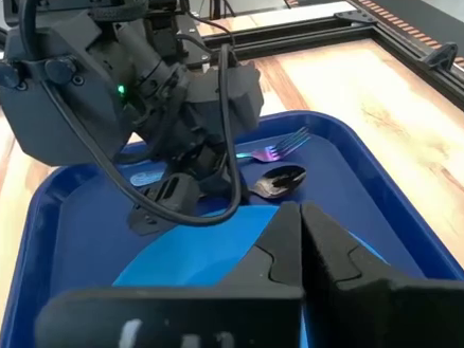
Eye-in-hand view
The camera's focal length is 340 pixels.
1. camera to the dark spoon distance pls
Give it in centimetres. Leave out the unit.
36.8
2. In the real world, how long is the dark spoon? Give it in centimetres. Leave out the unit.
5.9
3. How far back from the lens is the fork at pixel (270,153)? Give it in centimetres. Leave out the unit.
40.6
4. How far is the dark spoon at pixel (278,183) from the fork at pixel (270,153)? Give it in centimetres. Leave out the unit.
5.1
